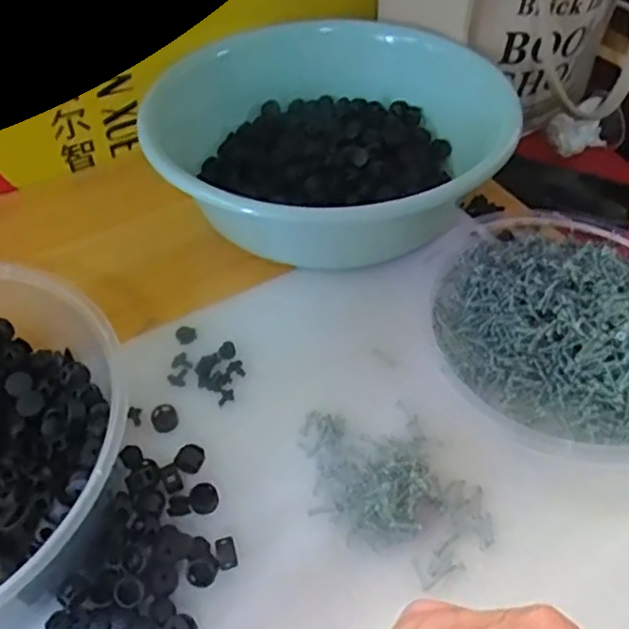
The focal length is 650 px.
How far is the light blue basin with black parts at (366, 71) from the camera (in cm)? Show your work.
Edges: (136, 126), (523, 126)
True size ≈ 33.3 cm
Size in the image = 523 − 136 = 387 px
Distance = focal length × true size ÷ size in the image = 650 × 33.3 ÷ 387 = 55.9 cm
